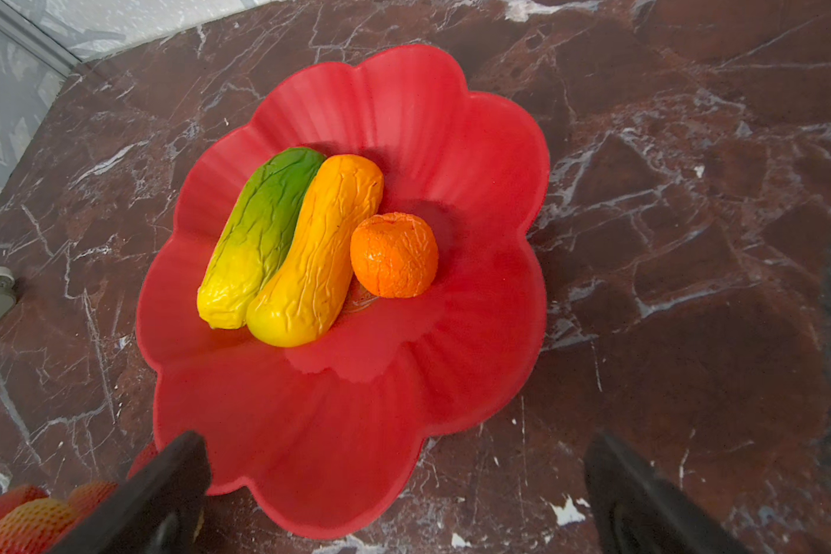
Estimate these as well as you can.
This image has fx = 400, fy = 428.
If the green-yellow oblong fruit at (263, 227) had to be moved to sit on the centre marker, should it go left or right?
right
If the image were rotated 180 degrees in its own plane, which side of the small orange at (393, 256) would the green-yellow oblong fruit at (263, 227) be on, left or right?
right
